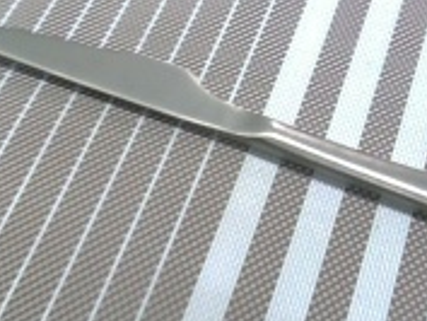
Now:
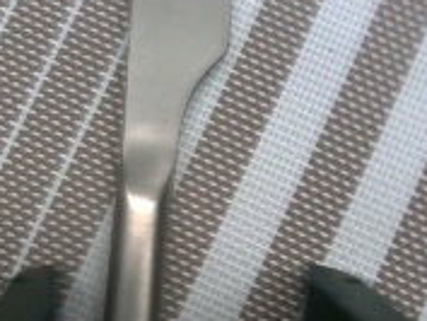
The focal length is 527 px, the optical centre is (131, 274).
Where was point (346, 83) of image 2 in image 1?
[381, 78]
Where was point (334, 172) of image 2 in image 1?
[384, 122]
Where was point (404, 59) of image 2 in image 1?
[412, 66]
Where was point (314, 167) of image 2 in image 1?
[372, 120]
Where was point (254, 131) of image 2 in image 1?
[332, 102]
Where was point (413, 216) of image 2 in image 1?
out of view
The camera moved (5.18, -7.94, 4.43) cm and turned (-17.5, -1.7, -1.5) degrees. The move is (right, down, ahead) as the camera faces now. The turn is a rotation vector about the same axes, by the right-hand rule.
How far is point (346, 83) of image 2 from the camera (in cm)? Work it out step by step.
Same point in image 1: (381, 78)
Lens distortion: small
Without the rotation = (381, 78) rotated by (17.5, 1.7, 1.5) degrees = (458, -133)
Parallax in y = -133 - 83 = -216 px
Pixels from centre = -133 - 274 = -407 px
Depth = (focal length · move down - pixels from centre · move ahead) / parallax = (527 · (-7.94) - (-407) · 4.43) / (-216) = (-4184.38 - (-1803.01)) / (-216) = -2381.37 / (-216) = 11.0 cm
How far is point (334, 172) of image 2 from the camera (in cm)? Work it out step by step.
Same point in image 1: (384, 122)
Lens distortion: small
Without the rotation = (384, 122) rotated by (17.5, 1.7, 1.5) degrees = (451, -72)
Parallax in y = -72 - 172 = -244 px
Pixels from centre = -72 - 274 = -346 px
Depth = (focal length · move down - pixels from centre · move ahead) / parallax = (527 · (-7.94) - (-346) · 4.43) / (-244) = (-4184.38 - (-1532.78)) / (-244) = -2651.6 / (-244) = 10.9 cm
